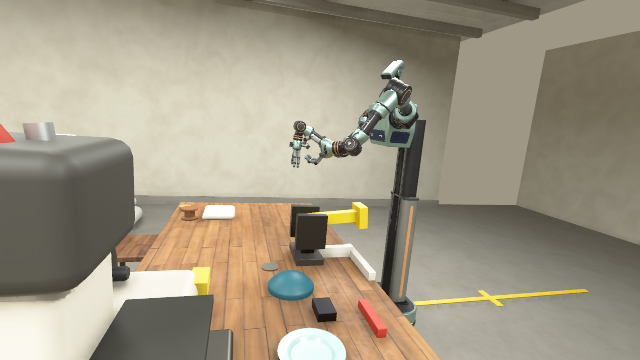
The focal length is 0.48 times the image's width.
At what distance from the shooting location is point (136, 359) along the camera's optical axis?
0.44 metres

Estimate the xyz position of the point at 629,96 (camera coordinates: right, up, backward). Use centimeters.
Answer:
(461.0, 124.4, -475.6)

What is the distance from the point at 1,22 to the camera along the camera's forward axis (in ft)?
12.93

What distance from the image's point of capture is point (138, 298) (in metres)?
0.61

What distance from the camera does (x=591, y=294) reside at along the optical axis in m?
2.98

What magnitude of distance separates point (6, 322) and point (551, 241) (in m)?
5.47

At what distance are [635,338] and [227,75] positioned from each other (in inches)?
201.73

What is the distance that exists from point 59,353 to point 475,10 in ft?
16.98

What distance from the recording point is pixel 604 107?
507.7 cm

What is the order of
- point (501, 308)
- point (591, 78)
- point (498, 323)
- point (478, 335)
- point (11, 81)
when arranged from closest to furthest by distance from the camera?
1. point (478, 335)
2. point (498, 323)
3. point (501, 308)
4. point (11, 81)
5. point (591, 78)

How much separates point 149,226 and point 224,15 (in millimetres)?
3049

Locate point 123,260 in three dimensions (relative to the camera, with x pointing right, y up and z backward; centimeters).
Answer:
(-123.8, -50.7, -201.2)

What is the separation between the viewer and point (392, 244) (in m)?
2.10

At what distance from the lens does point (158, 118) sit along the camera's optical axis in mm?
4570

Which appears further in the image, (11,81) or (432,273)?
(11,81)

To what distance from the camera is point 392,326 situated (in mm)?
993

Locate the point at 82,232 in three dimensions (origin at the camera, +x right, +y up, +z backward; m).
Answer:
(-0.255, -0.056, -0.342)

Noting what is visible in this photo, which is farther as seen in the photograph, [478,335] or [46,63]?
[46,63]

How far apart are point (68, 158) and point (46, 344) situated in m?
0.21

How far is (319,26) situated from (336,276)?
449.7 centimetres

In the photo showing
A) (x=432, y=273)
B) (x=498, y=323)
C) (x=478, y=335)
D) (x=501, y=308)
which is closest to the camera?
(x=478, y=335)

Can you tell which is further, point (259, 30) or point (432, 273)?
point (259, 30)

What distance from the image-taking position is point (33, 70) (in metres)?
4.11
